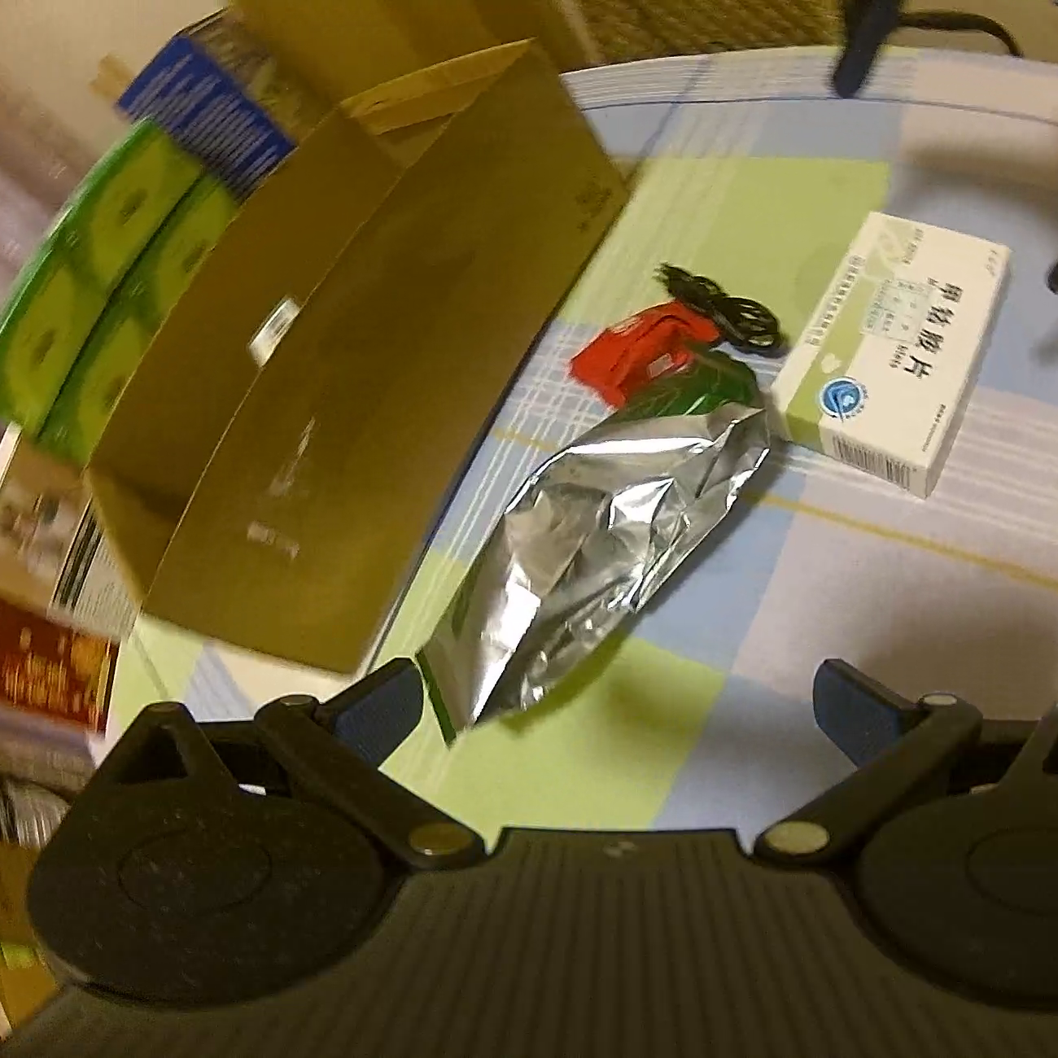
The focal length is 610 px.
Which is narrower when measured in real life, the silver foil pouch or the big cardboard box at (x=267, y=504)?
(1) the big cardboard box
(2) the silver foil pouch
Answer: (2) the silver foil pouch
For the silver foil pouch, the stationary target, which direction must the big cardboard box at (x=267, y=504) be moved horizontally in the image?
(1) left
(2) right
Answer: (2) right
